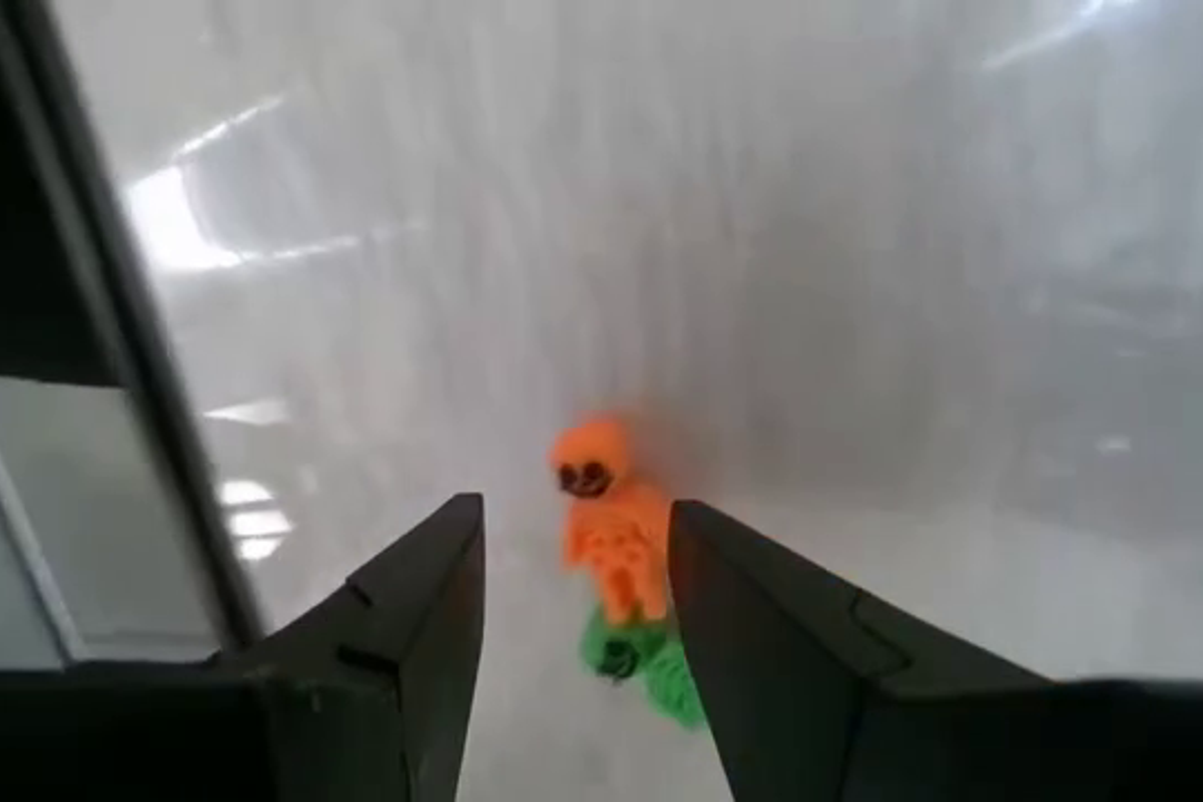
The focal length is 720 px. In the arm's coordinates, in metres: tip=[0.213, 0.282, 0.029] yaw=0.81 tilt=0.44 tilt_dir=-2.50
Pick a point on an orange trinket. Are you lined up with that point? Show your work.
Orange trinket: pixel (607, 531)
Spot straight below the gripper: (602, 497)
Offset right in the image ≈ 0.001 m
Offset up in the image ≈ -0.006 m
Image right, in the arm's axes = (cos(yaw), sin(yaw)) = (cos(0.81), sin(0.81)) = (0.689, 0.724)
Image up, in the arm's axes = (-sin(yaw), cos(yaw)) = (-0.724, 0.689)
Move = offset right × image right + offset up × image up = 0.001 × (0.689, 0.724) + (-0.006) × (-0.724, 0.689) = (0.005, -0.003) m
New position = tip + move = (0.213, 0.282) + (0.005, -0.003) = (0.218, 0.279) m
Distance to move = √(0.005² + (-0.003)²) = 0.006 m
Lined up (within 0.02 m)? 0.006 < 0.02, so yes
